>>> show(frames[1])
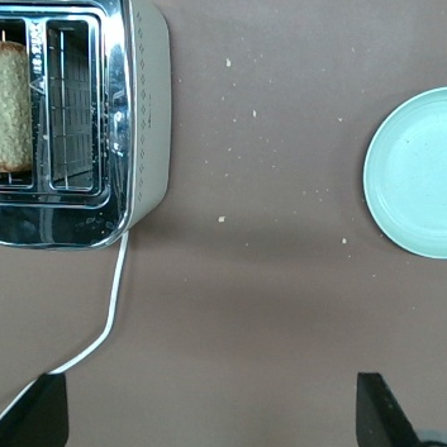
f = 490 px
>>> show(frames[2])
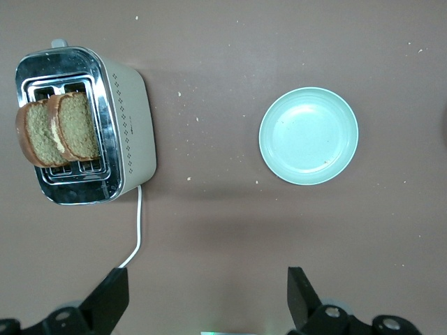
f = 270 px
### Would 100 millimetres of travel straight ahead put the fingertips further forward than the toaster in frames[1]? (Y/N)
N.

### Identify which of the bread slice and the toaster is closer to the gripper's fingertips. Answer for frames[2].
The bread slice.

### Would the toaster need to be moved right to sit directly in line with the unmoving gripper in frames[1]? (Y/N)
Y.

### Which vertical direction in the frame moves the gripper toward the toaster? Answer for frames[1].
Up.

